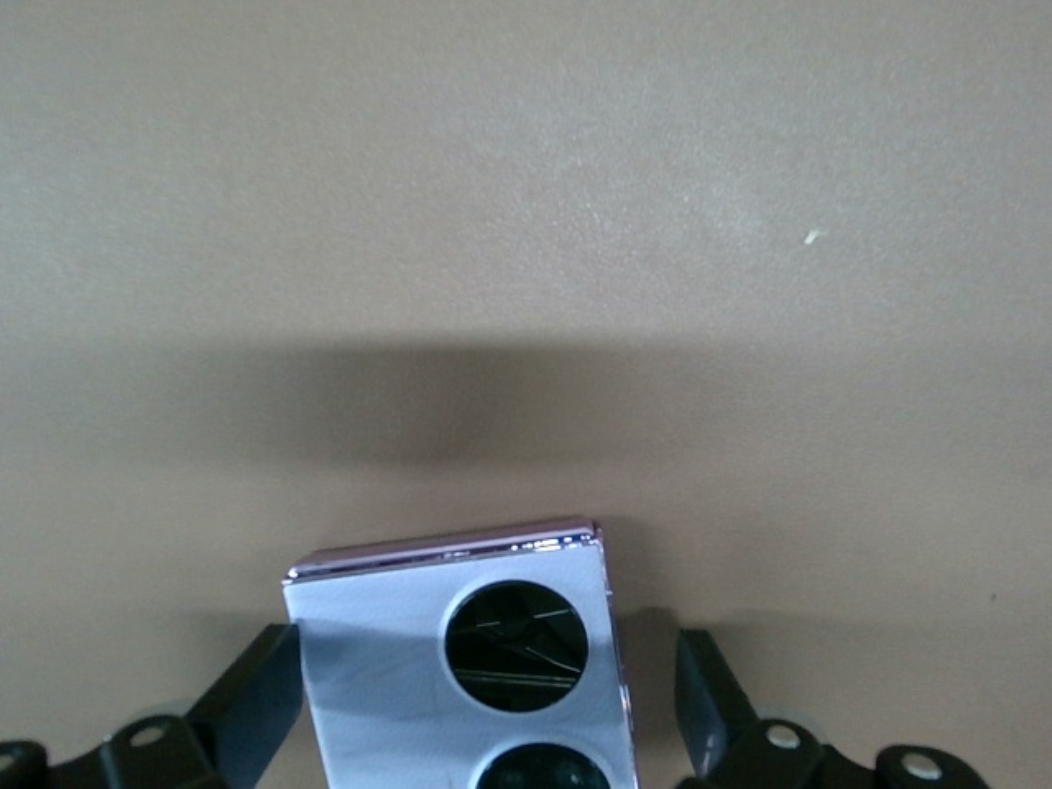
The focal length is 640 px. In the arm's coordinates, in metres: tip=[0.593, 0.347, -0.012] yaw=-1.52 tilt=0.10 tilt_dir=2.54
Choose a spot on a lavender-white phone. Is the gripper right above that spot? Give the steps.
Lavender-white phone: at (380, 659)
Where the gripper would land: (491, 642)
Gap right in the picture ~ -0.023 m
Gap up in the picture ~ 0.008 m (measured in the arm's xy plane; from this camera angle, the point appears below the landing spot)
Picture right, in the arm's axes = (cos(yaw), sin(yaw)) = (cos(-1.52), sin(-1.52)) = (0.051, -0.999)
Picture up, in the arm's axes = (-sin(yaw), cos(yaw)) = (0.999, 0.051)
Move = gap right * picture right + gap up * picture up = -0.023 * (0.051, -0.999) + 0.008 * (0.999, 0.051) = (0.007, 0.023) m
Target = tip + move = (0.593, 0.347) + (0.007, 0.023) = (0.600, 0.370) m
Distance to move = sqrt(0.007**2 + 0.023**2) = 0.024 m
Lined up (within 0.02 m)? 0.024 >= 0.02, so no
